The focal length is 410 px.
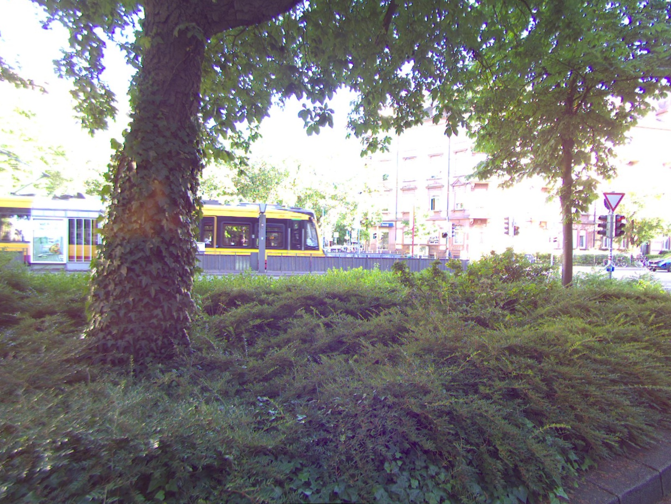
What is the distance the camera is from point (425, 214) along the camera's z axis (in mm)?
44553

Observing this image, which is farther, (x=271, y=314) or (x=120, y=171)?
(x=271, y=314)

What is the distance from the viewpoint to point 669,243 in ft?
166

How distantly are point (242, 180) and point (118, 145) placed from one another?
35468 mm

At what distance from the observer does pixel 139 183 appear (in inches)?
127

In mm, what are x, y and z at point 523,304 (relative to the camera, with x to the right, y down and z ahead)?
(2752, 740, 6075)

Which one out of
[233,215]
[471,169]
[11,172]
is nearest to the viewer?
[471,169]

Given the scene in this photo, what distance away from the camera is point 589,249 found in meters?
42.7

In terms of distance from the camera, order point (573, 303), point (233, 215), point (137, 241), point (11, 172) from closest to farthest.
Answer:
1. point (137, 241)
2. point (573, 303)
3. point (233, 215)
4. point (11, 172)

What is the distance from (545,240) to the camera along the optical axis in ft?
153

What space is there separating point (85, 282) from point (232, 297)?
104 inches

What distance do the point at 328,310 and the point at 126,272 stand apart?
2445 millimetres

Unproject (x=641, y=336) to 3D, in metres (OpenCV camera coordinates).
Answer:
(3.04, 0.81, 4.13)

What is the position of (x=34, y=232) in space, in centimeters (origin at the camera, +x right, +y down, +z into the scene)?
(-1265, -79, 1720)

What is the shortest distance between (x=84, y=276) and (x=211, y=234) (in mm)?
18314

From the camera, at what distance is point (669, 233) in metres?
42.8

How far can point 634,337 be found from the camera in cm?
418

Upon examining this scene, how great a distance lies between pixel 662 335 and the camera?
4.70 metres

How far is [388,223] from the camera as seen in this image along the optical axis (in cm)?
5151

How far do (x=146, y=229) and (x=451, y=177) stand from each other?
152 ft

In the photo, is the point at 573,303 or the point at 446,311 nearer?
the point at 446,311

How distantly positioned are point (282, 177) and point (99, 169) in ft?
104

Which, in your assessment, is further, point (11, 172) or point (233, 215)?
point (11, 172)
